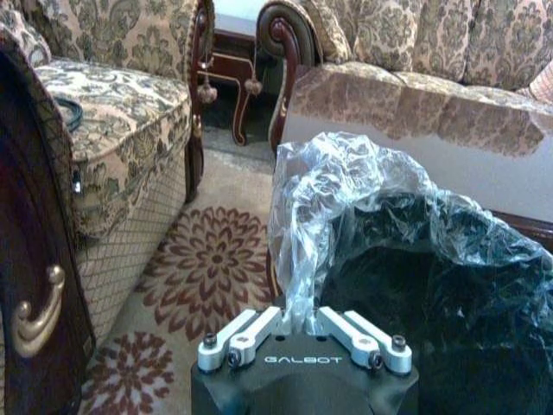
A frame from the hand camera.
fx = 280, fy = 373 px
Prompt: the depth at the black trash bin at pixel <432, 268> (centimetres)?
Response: roughly 24.0 cm

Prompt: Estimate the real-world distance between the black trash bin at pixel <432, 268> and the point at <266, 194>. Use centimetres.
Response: roughly 125.8 cm

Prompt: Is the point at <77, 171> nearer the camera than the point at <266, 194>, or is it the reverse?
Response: the point at <77, 171>

